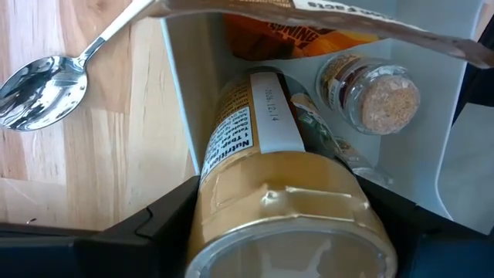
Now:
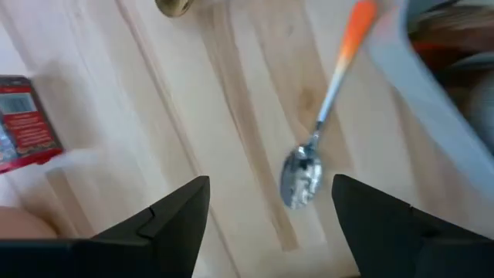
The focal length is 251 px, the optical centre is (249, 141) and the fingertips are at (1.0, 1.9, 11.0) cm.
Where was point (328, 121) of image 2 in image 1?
[113, 44]
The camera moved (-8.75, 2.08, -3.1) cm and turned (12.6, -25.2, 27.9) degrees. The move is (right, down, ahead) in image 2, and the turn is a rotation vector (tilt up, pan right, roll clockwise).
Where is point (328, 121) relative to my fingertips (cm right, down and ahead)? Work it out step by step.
Same point in image 1: (113, 44)
Lens distortion: small
Without the rotation = (113, 44) rotated by (-12.6, 25.2, -27.9) degrees = (222, 148)
Parallax in x = 222 − 328 = -106 px
Pixels from centre = 222 − 249 = -27 px
Depth = (focal length × move right − pixels from centre × move ahead) ÷ parallax = (251 × (-8.75) − (-27) × (-3.1)) ÷ (-106) = (-2196.25 − 83.7) ÷ (-106) = -2279.95 ÷ (-106) = 21.5 cm
Right of the camera = (x − centre x) × depth ÷ focal length = (328 − 249) × 21.5 ÷ 251 = 6.8 cm
Down from the camera = (y − centre y) × depth ÷ focal length = (121 − 141) × 21.5 ÷ 251 = -1.7 cm
From the fingertips = (right, down, depth) − fingertips = (6.8, -1.7, 21.5) − (1.0, 1.9, 11.0) = (5.8, -3.6, 10.5) cm
Would closing now pinch that exact spot? no
